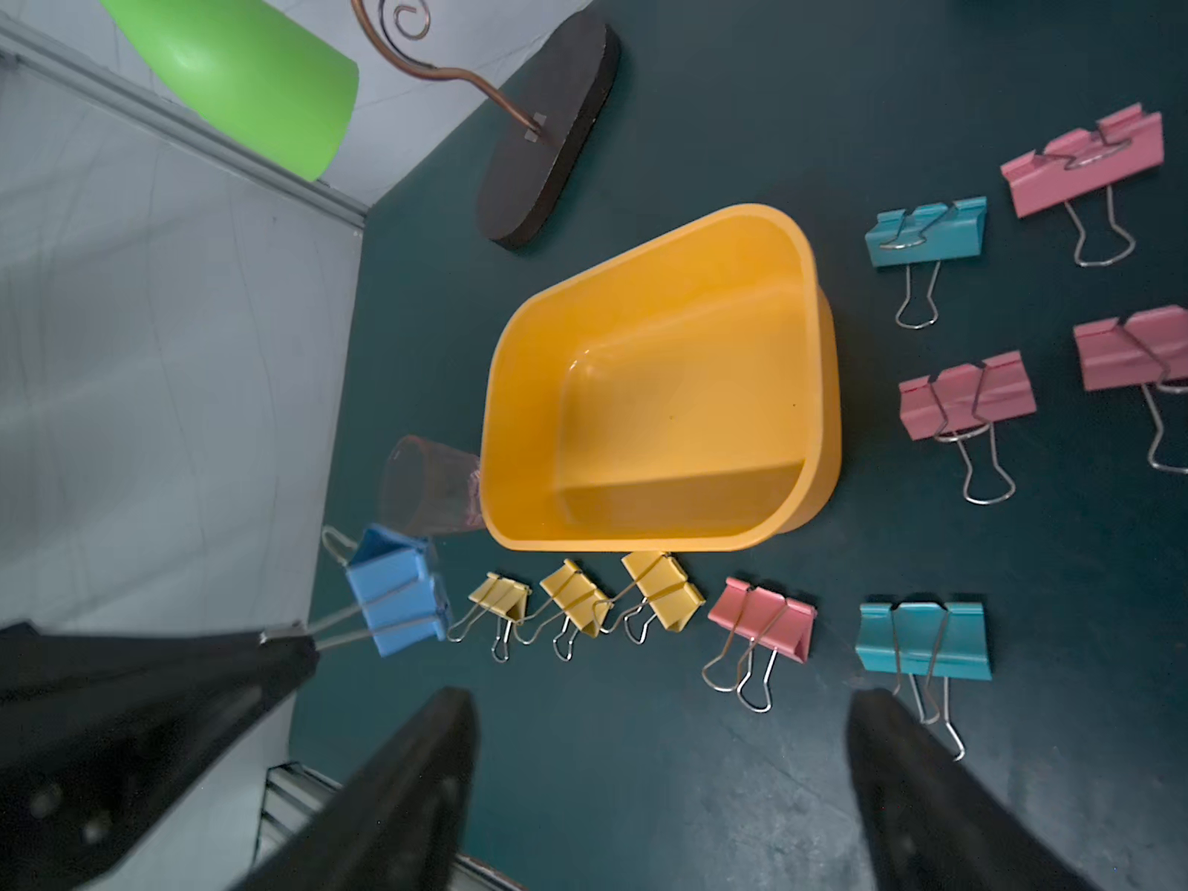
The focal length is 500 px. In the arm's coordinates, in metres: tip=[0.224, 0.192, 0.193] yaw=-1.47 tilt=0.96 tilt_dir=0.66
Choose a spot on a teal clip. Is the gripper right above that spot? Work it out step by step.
Teal clip: at (924, 641)
Going straight down, the gripper lands at: (885, 656)
Offset right in the picture: about 0.017 m
Offset up in the picture: about 0.006 m
Picture right, in the arm's axes = (cos(yaw), sin(yaw)) = (cos(-1.47), sin(-1.47)) = (0.101, -0.995)
Picture up, in the arm's axes = (-sin(yaw), cos(yaw)) = (0.995, 0.101)
Move = offset right * picture right + offset up * picture up = 0.017 * (0.101, -0.995) + 0.006 * (0.995, 0.101) = (0.008, -0.016) m
Goal = tip + move = (0.224, 0.192) + (0.008, -0.016) = (0.232, 0.176) m
Length of the move = sqrt(0.008^2 + (-0.016)^2) = 0.018 m
Lined up (within 0.02 m)? 0.018 < 0.02, so yes
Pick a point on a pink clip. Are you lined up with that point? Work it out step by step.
Pink clip: at (765, 618)
Going straight down, the gripper lands at: (885, 656)
Offset right in the picture: about -0.058 m
Offset up in the picture: about 0.014 m
Picture right, in the arm's axes = (cos(yaw), sin(yaw)) = (cos(-1.47), sin(-1.47)) = (0.101, -0.995)
Picture up, in the arm's axes = (-sin(yaw), cos(yaw)) = (0.995, 0.101)
Move = offset right * picture right + offset up * picture up = -0.058 * (0.101, -0.995) + 0.014 * (0.995, 0.101) = (0.008, 0.059) m
Goal = tip + move = (0.224, 0.192) + (0.008, 0.059) = (0.232, 0.251) m
Length of the move = sqrt(0.008^2 + 0.059^2) = 0.060 m
Lined up (within 0.02 m)? 0.060 >= 0.02, so no
